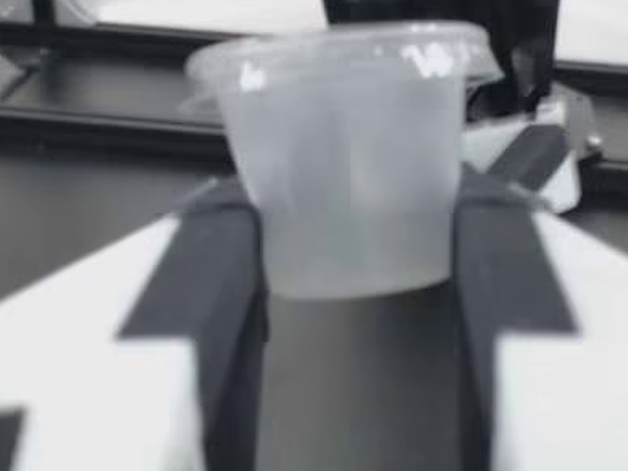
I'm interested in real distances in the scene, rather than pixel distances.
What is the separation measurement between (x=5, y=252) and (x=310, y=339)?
0.18 meters

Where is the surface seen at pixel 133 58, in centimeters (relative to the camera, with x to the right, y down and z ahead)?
(-14.4, -14.1, 82.3)

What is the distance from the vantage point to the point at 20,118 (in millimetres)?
681

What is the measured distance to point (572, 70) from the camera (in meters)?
0.77

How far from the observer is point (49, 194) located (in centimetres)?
62.3

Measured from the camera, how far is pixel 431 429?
44.8cm

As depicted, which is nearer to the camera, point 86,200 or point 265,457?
point 265,457

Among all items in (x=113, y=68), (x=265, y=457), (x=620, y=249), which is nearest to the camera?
(x=265, y=457)

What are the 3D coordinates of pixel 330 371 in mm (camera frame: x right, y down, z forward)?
(8, 63, 481)

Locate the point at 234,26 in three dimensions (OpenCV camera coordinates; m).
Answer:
(-0.065, -0.171, 0.839)

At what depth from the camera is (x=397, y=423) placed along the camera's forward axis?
450 millimetres

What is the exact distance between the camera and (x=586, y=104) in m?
0.68

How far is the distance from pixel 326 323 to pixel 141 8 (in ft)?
1.44

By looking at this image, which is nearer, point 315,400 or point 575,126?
point 315,400

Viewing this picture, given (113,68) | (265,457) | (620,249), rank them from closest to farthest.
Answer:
(265,457)
(620,249)
(113,68)

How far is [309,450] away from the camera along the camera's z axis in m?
0.43

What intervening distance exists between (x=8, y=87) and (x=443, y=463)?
0.49 m

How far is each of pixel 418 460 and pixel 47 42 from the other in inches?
21.11

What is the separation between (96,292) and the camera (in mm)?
83

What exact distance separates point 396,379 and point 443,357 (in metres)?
0.03

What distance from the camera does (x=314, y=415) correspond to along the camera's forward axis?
45.4 cm

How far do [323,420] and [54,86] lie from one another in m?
0.42
